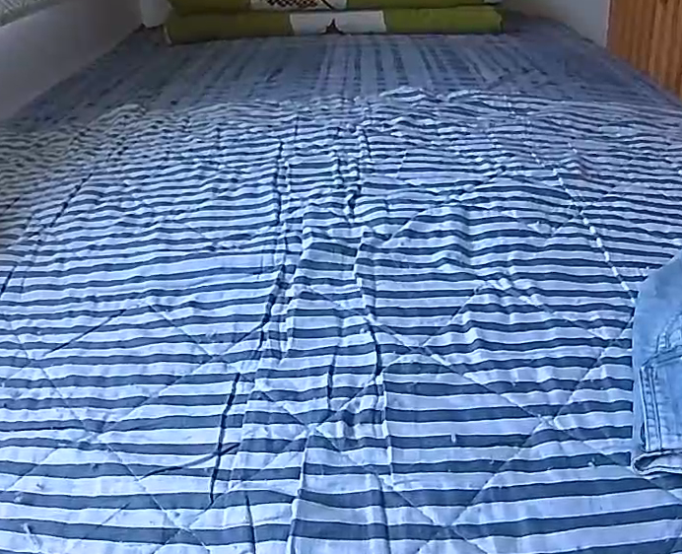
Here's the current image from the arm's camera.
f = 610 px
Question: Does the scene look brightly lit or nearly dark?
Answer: Brightly lit

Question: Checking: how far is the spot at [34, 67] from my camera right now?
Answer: About 130.9 cm.

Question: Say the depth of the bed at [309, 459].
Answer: About 36.3 cm.

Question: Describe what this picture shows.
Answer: A bed with a wrinkled, blue-and-white striped quilted cover has a piece of denim at the right edge and green patterned fabric items at the far end.

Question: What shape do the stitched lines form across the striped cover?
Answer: The stitching forms large diamond shapes.

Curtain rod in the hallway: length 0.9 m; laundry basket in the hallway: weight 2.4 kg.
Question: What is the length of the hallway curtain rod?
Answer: 0.9 m

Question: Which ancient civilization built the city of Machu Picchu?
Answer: The Inca civilization built Machu Picchu.

